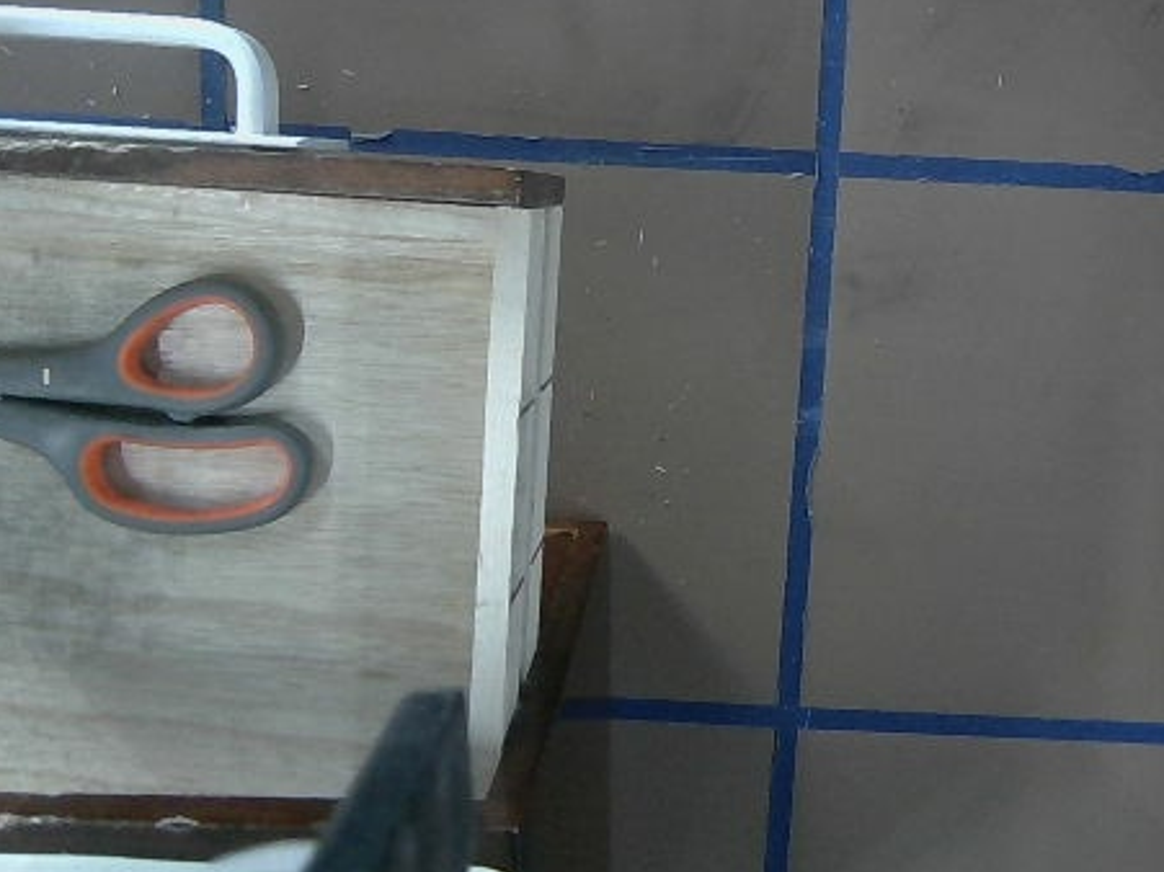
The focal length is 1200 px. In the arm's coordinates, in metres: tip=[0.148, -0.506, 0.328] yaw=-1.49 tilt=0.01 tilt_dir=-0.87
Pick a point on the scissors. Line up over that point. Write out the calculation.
Scissors: pixel (107, 406)
Where the gripper would land: (764, 344)
Offset right in the picture ≈ -0.202 m
Offset up in the picture ≈ 0.004 m
Picture right, in the arm's axes = (cos(yaw), sin(yaw)) = (cos(-1.49), sin(-1.49)) = (0.081, -0.997)
Picture up, in the arm's axes = (-sin(yaw), cos(yaw)) = (0.997, 0.081)
Move = offset right × picture right + offset up × picture up = -0.202 × (0.081, -0.997) + 0.004 × (0.997, 0.081) = (-0.012, 0.202) m
Goal = tip + move = (0.148, -0.506) + (-0.012, 0.202) = (0.136, -0.304) m
Distance to move = √((-0.012)² + 0.202²) = 0.202 m
Lined up before the move (within 0.02 m)? 0.202 ≥ 0.02, so no
